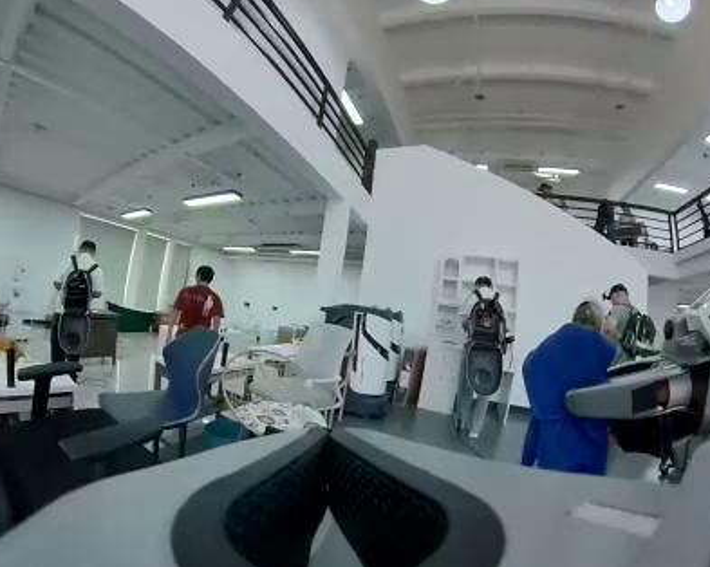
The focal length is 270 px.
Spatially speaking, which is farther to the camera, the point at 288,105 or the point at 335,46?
the point at 335,46

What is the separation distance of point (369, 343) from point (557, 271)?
107.38 inches

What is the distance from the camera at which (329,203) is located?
3358 millimetres

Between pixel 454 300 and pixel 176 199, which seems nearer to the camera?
pixel 454 300

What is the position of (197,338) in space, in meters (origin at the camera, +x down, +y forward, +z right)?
(0.271, 1.198, -0.775)

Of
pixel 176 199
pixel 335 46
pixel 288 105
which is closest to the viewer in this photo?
pixel 288 105

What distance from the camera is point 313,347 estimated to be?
6.417 ft

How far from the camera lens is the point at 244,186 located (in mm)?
3690

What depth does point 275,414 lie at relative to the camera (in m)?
1.16

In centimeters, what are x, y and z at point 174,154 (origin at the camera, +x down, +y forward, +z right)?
(-147.2, 248.6, -195.1)

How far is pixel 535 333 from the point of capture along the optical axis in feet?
10.32

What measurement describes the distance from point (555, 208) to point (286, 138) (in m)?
3.56

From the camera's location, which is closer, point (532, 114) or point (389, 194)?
point (389, 194)

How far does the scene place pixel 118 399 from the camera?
93.5cm

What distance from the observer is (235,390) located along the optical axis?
207.9 cm

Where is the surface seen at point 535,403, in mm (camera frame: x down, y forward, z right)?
(105, 215, 165)

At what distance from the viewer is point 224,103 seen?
162.5 centimetres

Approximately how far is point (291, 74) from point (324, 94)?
0.63 metres

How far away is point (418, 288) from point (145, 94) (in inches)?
145.03

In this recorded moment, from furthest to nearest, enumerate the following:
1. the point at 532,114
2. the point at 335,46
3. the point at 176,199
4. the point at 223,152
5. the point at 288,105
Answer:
the point at 532,114
the point at 176,199
the point at 335,46
the point at 223,152
the point at 288,105

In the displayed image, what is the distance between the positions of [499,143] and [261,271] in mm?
7337

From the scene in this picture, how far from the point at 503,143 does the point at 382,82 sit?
435.7 centimetres

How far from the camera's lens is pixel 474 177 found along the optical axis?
147.65 inches
